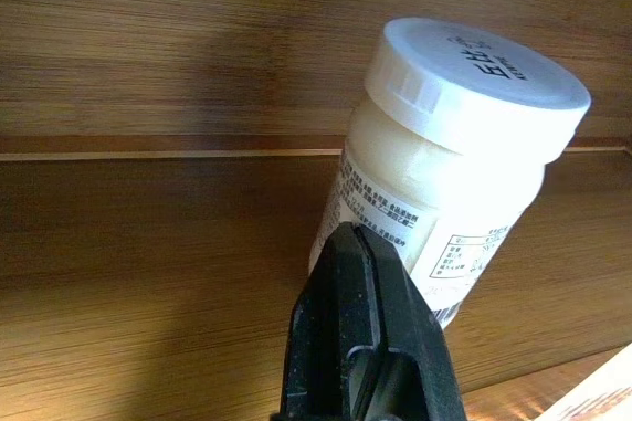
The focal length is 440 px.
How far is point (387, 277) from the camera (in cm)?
8.4
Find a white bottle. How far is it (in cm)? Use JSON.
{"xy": [459, 124], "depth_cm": 10.8}
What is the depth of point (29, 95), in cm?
19.8
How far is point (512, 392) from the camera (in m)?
0.170
